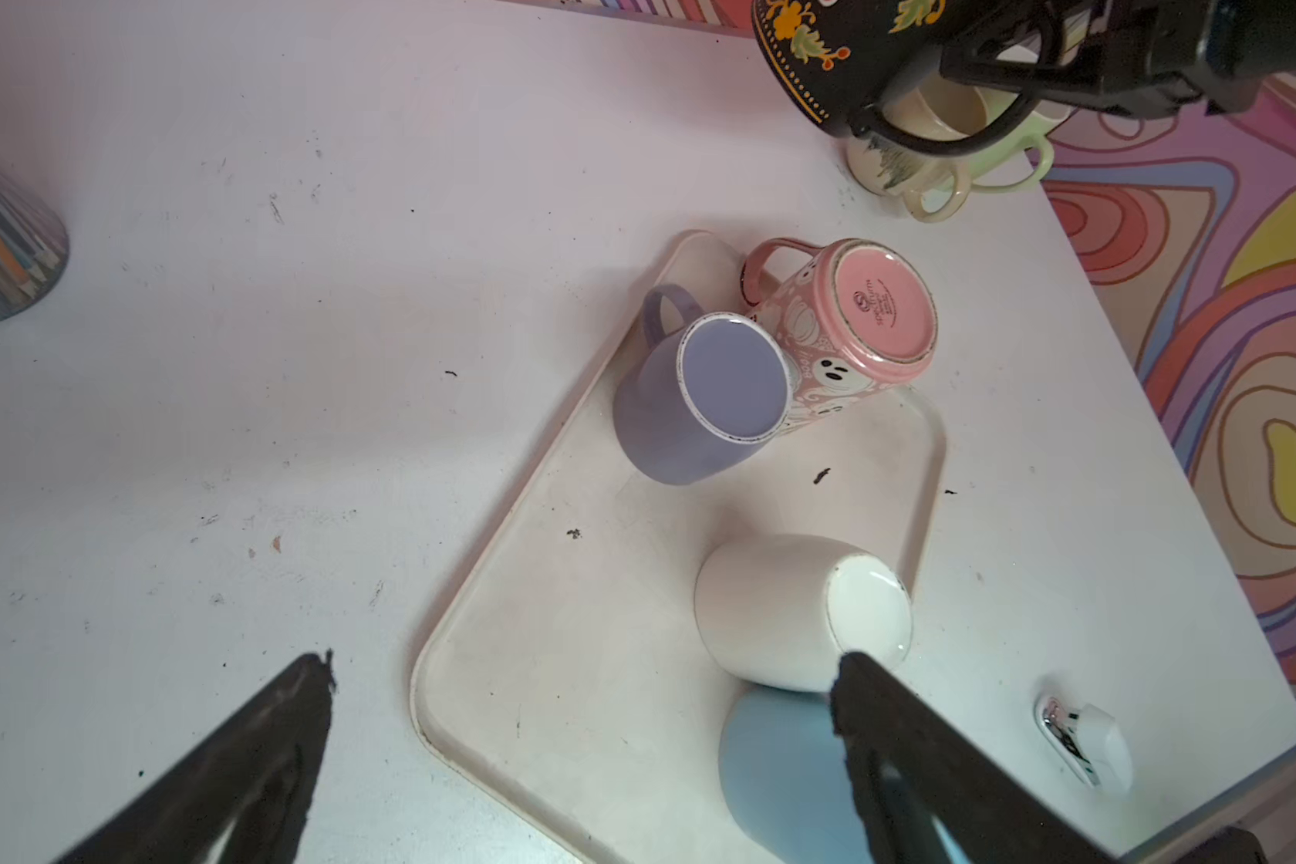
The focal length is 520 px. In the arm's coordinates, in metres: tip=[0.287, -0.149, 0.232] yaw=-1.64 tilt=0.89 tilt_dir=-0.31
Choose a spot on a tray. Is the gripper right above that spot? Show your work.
Tray: at (570, 695)
Spot straight below the gripper: (462, 647)
Gap right in the image ≈ 0.062 m
Gap up in the image ≈ -0.025 m
Image right, in the arm's axes = (cos(yaw), sin(yaw)) = (cos(-1.64), sin(-1.64)) = (-0.069, -0.998)
Image up, in the arm's axes = (-sin(yaw), cos(yaw)) = (0.998, -0.069)
Move = gap right × image right + gap up × image up = 0.062 × (-0.069, -0.998) + (-0.025) × (0.998, -0.069) = (-0.029, -0.060) m
Goal = tip + move = (0.287, -0.149) + (-0.029, -0.060) = (0.258, -0.209) m
Distance to move = √((-0.029)² + (-0.060)²) = 0.067 m
Lined up (within 0.02 m)? 0.067 ≥ 0.02, so no
